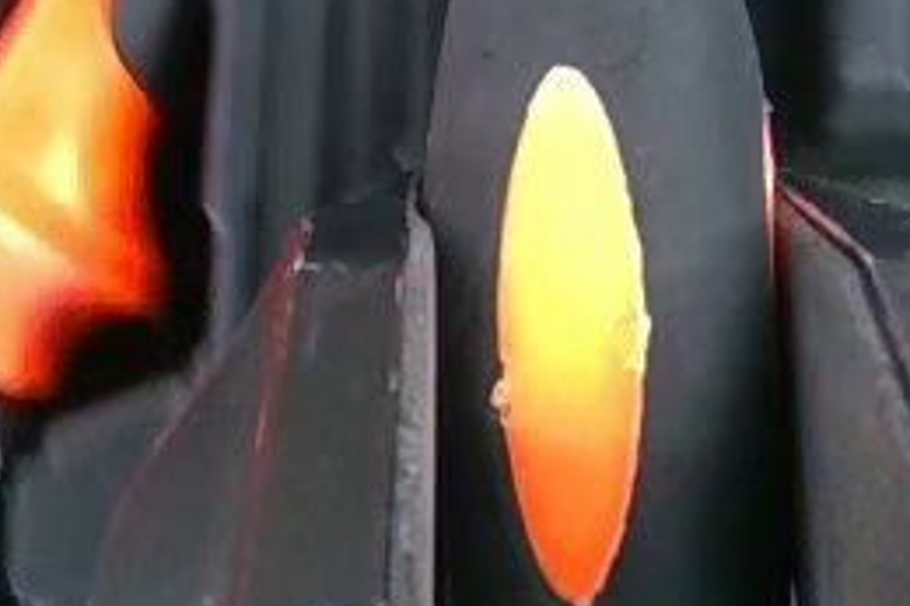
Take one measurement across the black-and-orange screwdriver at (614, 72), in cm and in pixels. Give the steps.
True size ≈ 1.9 cm
Edges: (437, 79), (752, 68)
Apparent size = √((752 - 437)² + (79 - 68)²) = 315 px
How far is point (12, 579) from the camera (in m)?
0.105
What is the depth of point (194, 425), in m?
0.067
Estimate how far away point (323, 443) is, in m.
0.063
